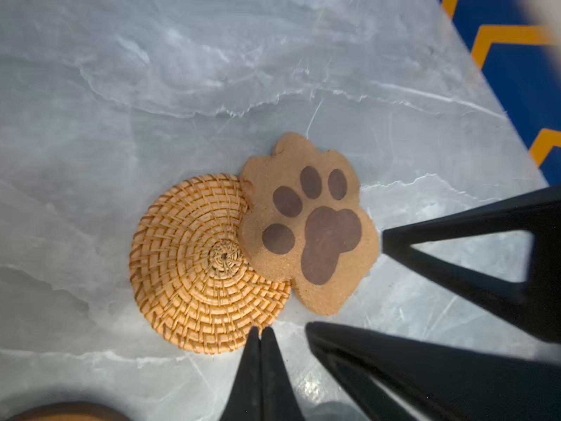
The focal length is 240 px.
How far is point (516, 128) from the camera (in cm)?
36.3
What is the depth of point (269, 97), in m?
0.20
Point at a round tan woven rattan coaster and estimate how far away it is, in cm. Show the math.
Pixel: (203, 297)
Edges: (164, 194), (239, 347)
Size in pixels = √((239 - 164)² + (347 - 194)²) = 170 px
Real size ≈ 10.2 cm
Distance from the camera = focal length × real size / size in pixels = 240 × 10.2 / 170 = 14.4 cm
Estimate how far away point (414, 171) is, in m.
0.24
